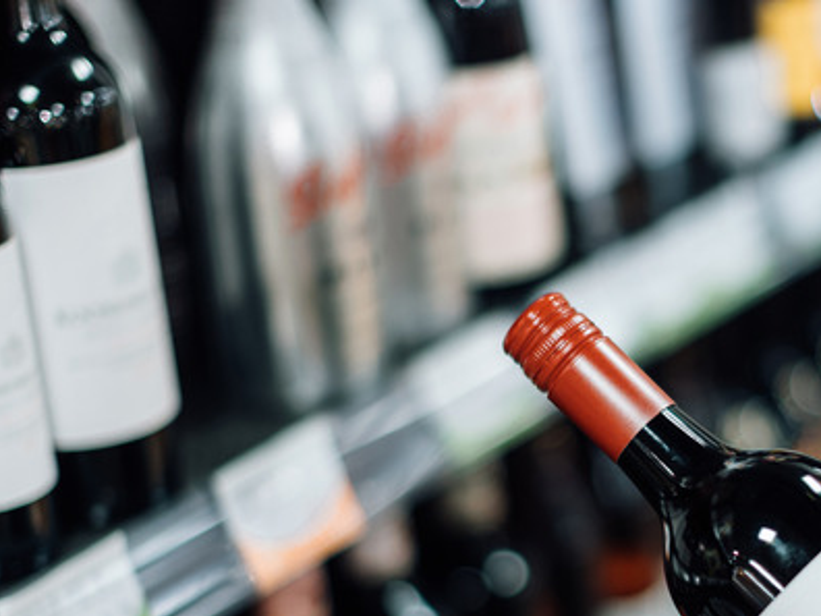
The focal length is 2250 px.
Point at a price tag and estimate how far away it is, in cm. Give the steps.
Location: (289, 505)
Endpoints: (260, 592), (318, 417)
Apparent span = √((318 − 260)² + (592 − 417)²) = 184 px
Physical span ≈ 6.8 cm
Distance = focal length × physical span ÷ apparent span = 2250 × 6.8 ÷ 184 = 83.2 cm
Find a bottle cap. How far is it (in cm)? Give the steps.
Location: (583, 372)
Endpoints: (521, 314), (641, 428)
Apparent span = √((641 − 521)² + (428 − 314)²) = 166 px
Physical span ≈ 5.3 cm
Distance = focal length × physical span ÷ apparent span = 2250 × 5.3 ÷ 166 = 71.8 cm
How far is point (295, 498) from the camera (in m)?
0.831
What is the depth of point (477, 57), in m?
0.979
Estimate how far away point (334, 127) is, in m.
0.900
